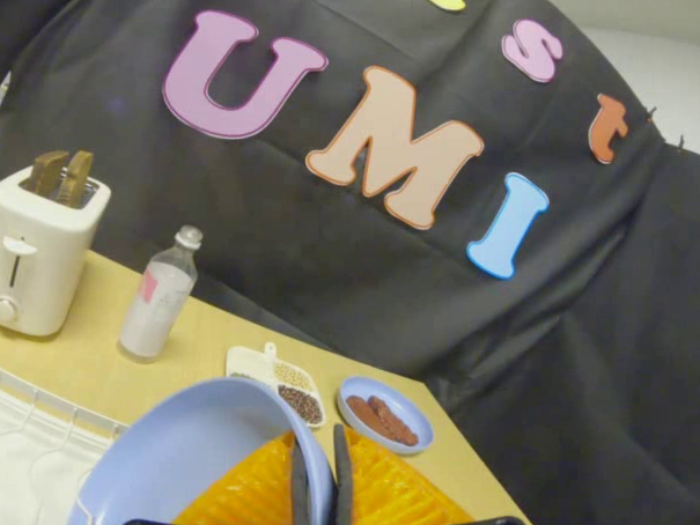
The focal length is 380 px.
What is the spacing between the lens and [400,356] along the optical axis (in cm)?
97.4

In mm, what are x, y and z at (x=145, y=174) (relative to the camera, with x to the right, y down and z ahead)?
(-436, -226, 712)

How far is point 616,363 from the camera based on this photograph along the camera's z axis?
36.11 inches

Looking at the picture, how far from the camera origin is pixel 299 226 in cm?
84.7

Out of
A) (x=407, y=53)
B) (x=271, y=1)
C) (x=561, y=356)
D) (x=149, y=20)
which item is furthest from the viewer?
(x=561, y=356)

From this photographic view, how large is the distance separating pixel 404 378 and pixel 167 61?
40.33 inches

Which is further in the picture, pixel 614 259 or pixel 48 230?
pixel 614 259

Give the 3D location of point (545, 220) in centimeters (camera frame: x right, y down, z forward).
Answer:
(59.7, -15.4, 104.2)

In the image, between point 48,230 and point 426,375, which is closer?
point 48,230

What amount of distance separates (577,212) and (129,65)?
4.407ft

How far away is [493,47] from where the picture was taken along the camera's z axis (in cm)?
84.3

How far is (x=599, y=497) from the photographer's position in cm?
66.3

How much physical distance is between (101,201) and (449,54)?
2.904 ft

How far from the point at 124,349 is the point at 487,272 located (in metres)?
0.912

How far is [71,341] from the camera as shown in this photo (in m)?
0.375

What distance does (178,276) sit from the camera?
41.4 centimetres

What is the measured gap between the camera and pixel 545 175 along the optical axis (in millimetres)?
1005
